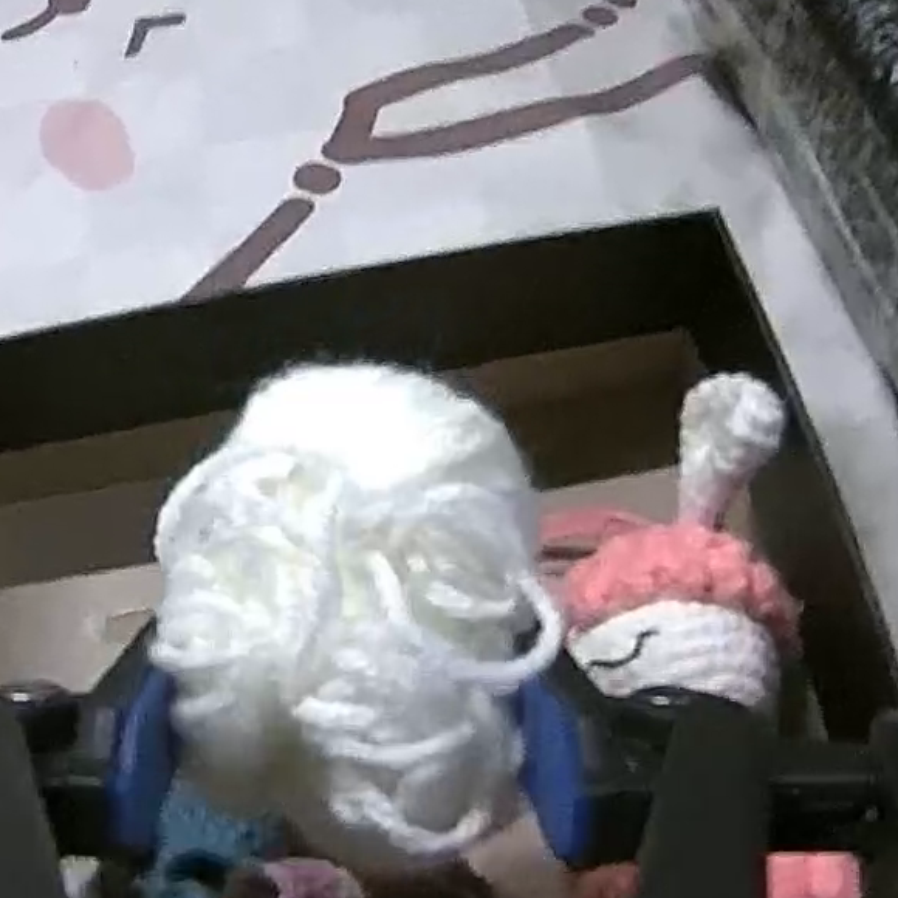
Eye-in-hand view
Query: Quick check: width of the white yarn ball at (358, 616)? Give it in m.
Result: 0.045 m
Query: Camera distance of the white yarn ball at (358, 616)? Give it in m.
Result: 0.119 m
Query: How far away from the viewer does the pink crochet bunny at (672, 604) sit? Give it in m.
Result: 0.217 m
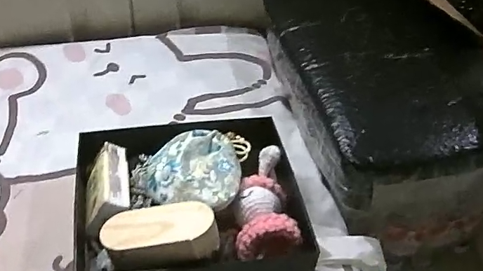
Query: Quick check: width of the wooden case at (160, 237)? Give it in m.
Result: 0.049 m
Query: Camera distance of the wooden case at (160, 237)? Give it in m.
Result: 0.401 m
